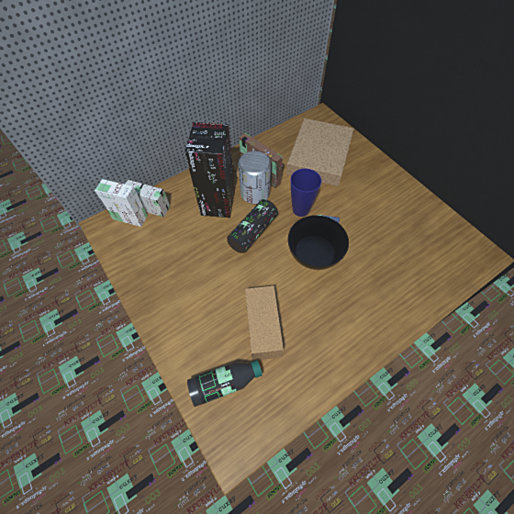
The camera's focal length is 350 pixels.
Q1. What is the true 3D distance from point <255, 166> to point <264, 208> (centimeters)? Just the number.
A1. 9.6

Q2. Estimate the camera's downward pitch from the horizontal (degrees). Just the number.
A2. 60

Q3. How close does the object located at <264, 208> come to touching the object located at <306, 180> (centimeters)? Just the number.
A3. 3.9

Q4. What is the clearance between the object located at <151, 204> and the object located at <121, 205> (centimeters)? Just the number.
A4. 0.9

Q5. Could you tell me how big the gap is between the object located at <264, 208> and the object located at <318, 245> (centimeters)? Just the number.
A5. 5.9

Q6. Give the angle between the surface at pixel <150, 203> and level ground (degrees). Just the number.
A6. 89

